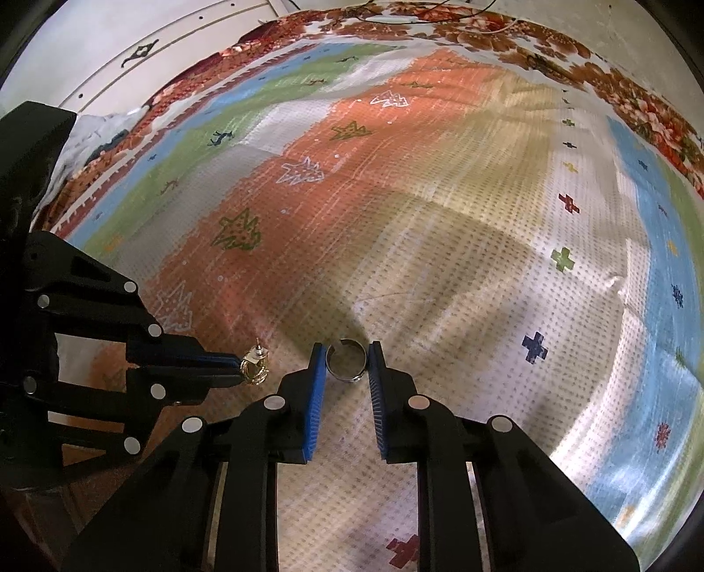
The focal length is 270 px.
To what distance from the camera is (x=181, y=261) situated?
0.167 m

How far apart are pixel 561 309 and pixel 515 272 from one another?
0.035 m

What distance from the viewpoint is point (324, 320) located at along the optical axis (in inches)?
5.25

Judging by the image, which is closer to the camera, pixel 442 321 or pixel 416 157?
pixel 442 321

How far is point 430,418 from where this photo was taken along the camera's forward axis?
0.228 feet

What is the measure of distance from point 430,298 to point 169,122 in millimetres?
532

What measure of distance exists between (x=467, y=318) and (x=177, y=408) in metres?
0.164

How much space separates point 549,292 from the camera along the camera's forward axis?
118 millimetres

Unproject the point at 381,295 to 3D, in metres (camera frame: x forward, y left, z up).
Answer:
(0.135, -0.015, -0.004)

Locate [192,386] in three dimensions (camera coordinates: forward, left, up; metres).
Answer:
(0.100, 0.071, -0.044)

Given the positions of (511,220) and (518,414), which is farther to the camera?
(511,220)

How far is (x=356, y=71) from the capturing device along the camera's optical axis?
0.959 ft

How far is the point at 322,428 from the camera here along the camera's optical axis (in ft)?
0.358

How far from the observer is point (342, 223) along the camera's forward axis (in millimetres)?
162

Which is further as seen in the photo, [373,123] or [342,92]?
[342,92]

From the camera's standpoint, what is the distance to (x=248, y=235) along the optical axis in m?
0.170

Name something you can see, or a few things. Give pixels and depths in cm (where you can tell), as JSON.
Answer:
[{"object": "silver band ring", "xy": [346, 363]}, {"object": "colourful woven cloth", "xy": [440, 220], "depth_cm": 14.9}]

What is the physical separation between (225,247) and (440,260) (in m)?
0.136
